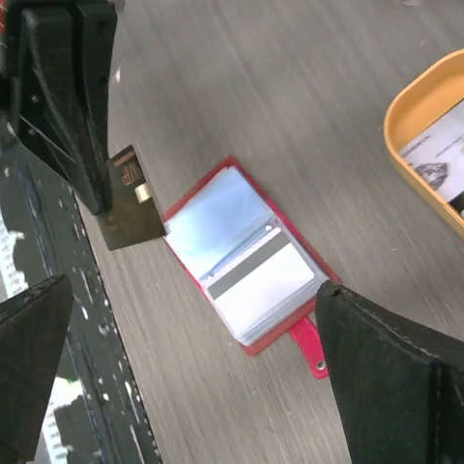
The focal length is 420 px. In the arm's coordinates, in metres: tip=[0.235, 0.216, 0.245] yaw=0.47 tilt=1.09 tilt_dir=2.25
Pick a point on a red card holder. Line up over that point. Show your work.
Red card holder: pixel (297, 324)
Where the gripper would land: (289, 300)
Gap right in the image ≈ 0.003 m
Gap up in the image ≈ -0.020 m
Image right, in the arm's axes = (cos(yaw), sin(yaw)) = (cos(0.47), sin(0.47)) = (0.892, 0.453)
Image up, in the arm's axes = (-sin(yaw), cos(yaw)) = (-0.453, 0.892)
Move = gap right × image right + gap up × image up = 0.003 × (0.892, 0.453) + (-0.020) × (-0.453, 0.892) = (0.012, -0.016) m
Goal = tip + move = (0.235, 0.216) + (0.012, -0.016) = (0.247, 0.200) m
Length of the move = √(0.012² + (-0.016)²) = 0.02000 m
Lined up before moving (within 0.02 m)? 0.02000 ≥ 0.02, so no
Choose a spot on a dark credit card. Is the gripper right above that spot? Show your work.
Dark credit card: pixel (131, 226)
Where the gripper would land: (289, 300)
Gap right in the image ≈ -0.072 m
Gap up in the image ≈ 0.043 m
Image right, in the arm's axes = (cos(yaw), sin(yaw)) = (cos(0.47), sin(0.47)) = (0.892, 0.453)
Image up, in the arm's axes = (-sin(yaw), cos(yaw)) = (-0.453, 0.892)
Move = gap right × image right + gap up × image up = -0.072 × (0.892, 0.453) + 0.043 × (-0.453, 0.892) = (-0.084, 0.006) m
Goal = tip + move = (0.235, 0.216) + (-0.084, 0.006) = (0.151, 0.222) m
Length of the move = √((-0.084)² + 0.006²) = 0.084 m
Lined up (within 0.02 m)? 0.084 ≥ 0.02, so no
